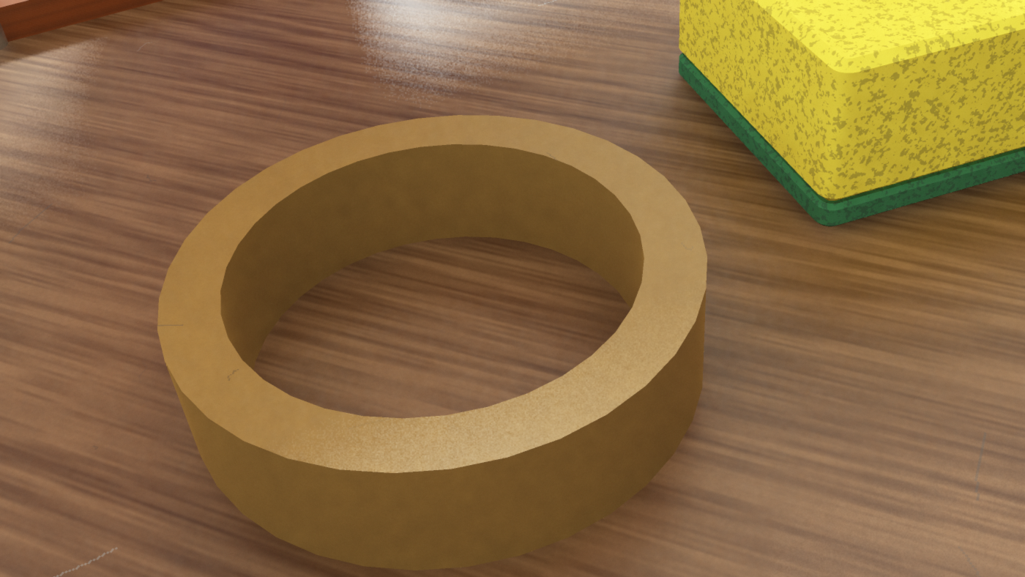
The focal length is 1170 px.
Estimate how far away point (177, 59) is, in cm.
32.6
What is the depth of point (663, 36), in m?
0.315
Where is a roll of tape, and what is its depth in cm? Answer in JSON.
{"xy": [463, 460], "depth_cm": 17.5}
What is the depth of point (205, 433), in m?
0.192
